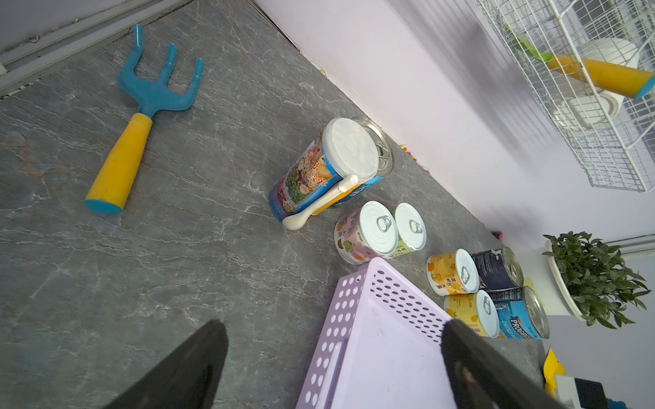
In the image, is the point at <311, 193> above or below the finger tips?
above
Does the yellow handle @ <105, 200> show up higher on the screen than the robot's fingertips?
yes
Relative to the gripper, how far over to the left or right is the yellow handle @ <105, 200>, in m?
left 0.191
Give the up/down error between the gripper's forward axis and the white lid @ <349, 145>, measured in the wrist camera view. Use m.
up 0.033
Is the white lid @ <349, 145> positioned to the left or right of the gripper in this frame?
right
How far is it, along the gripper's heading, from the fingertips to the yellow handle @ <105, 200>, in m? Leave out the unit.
0.112
